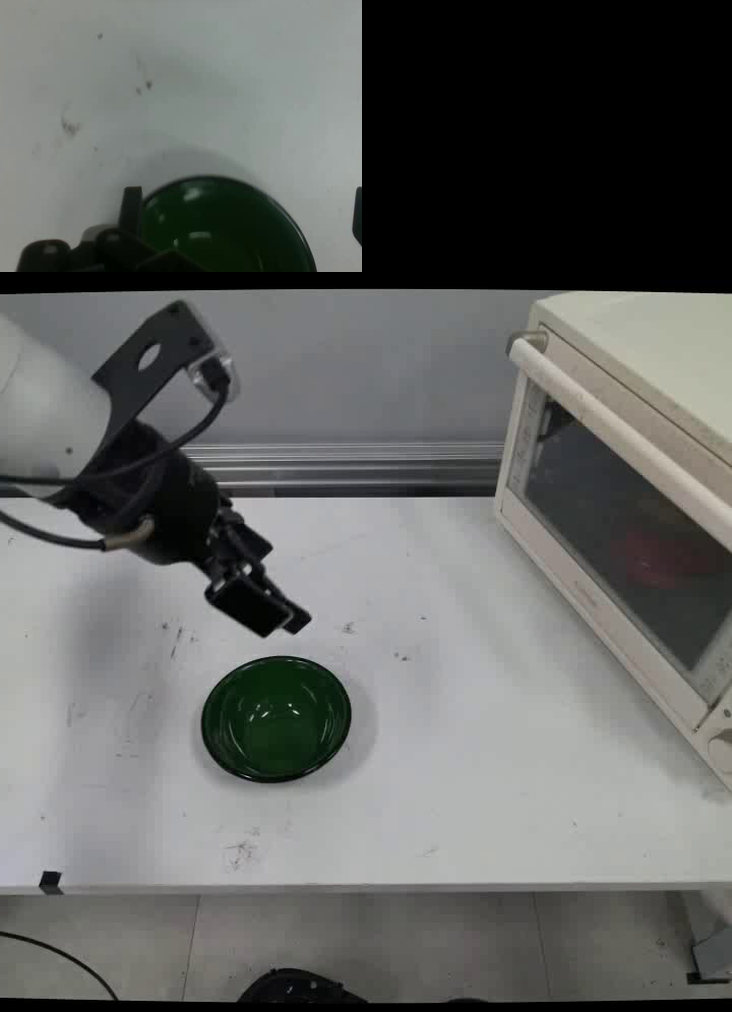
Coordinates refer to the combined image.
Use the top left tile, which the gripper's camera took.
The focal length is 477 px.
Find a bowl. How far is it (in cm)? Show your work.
Position in the image: (223, 224)
Edge pixels: (150, 195), (314, 262)
Apparent size = √((314 − 150)² + (262 − 195)²) = 177 px
Physical size ≈ 13.5 cm
Depth = focal length × physical size ÷ apparent size = 477 × 13.5 ÷ 177 = 36.4 cm
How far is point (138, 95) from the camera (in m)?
0.437
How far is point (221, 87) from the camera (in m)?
0.439
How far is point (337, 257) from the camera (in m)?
0.394
